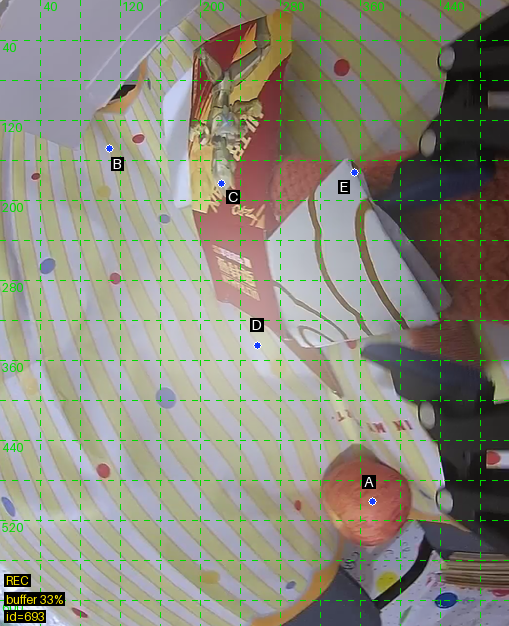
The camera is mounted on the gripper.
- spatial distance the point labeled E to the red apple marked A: 220 mm
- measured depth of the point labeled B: 259 mm
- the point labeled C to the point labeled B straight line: 187 mm
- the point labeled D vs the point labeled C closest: the point labeled C
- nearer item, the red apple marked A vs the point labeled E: the point labeled E
